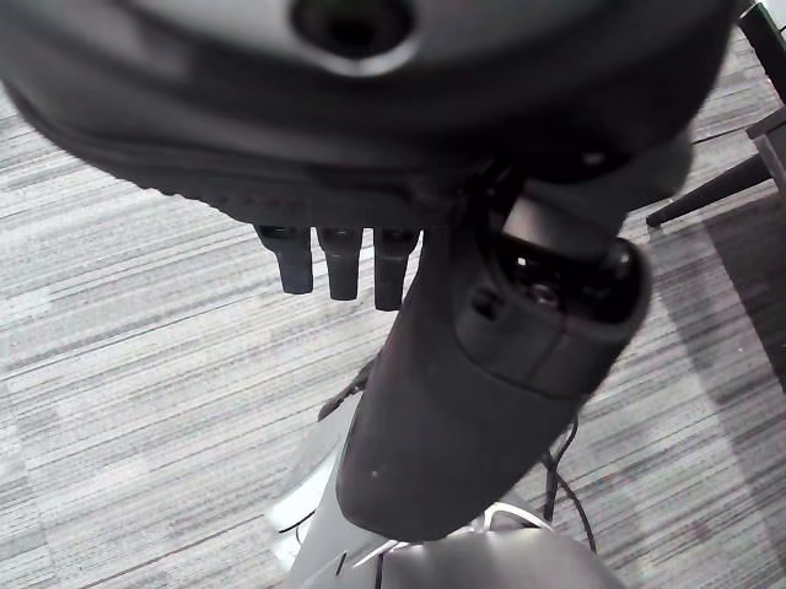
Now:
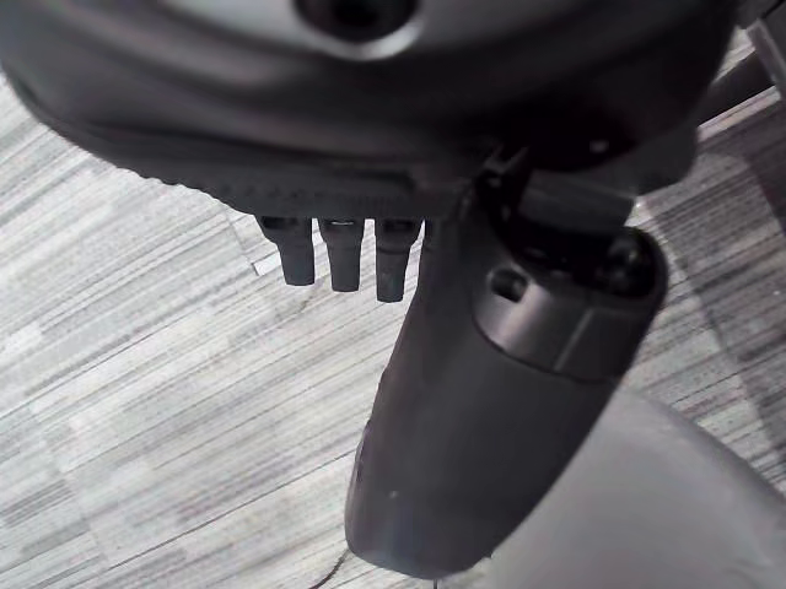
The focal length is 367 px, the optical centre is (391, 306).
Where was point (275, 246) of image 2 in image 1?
moved
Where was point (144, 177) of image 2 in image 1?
on the gripper
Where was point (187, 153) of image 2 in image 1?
on the gripper
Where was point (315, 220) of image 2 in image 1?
on the gripper
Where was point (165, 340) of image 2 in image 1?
on the gripper
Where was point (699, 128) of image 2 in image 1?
on the gripper
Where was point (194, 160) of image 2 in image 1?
on the gripper
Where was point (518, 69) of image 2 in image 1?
on the gripper
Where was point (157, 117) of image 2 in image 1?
on the gripper
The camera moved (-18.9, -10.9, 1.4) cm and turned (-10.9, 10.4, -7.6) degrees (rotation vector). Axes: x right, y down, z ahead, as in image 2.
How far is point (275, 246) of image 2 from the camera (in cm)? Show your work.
Same point in image 1: it moved, so can't triangulate
Depth by eye ≈ 5.1 cm
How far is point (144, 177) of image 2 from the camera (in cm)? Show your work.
Same point in image 1: it moves with the camera, so can't triangulate
Depth by eye ≈ 4.9 cm
